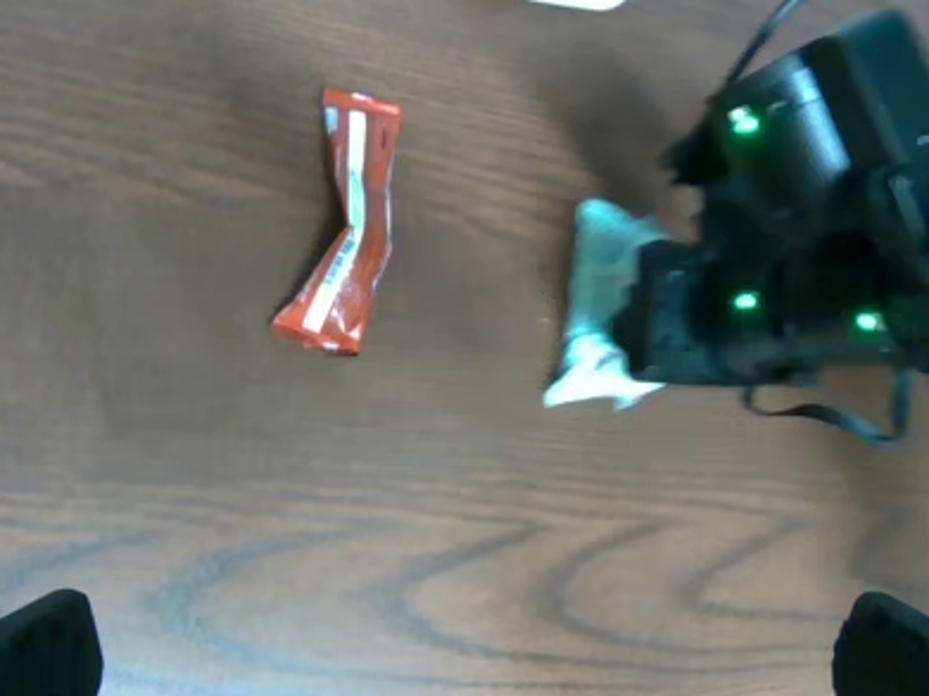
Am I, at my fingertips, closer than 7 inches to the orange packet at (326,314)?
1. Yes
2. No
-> 2.
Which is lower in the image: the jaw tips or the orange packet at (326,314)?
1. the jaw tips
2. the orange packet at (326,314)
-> 1.
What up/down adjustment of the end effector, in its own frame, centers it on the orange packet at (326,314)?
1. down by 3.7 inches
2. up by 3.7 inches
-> 1.
